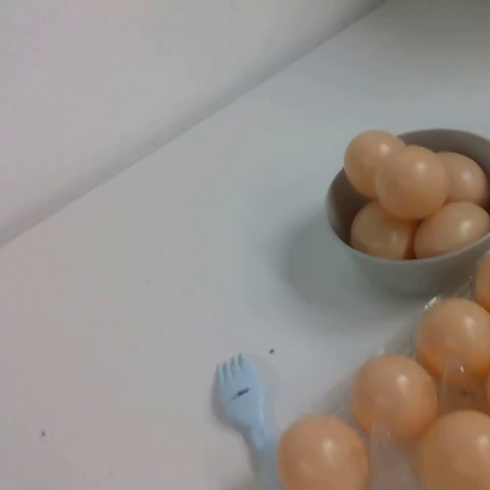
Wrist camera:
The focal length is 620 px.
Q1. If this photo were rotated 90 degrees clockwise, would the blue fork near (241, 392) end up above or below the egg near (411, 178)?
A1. above

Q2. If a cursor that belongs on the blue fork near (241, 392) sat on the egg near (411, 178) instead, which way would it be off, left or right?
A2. right

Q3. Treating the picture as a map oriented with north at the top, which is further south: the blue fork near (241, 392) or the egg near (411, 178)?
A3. the blue fork

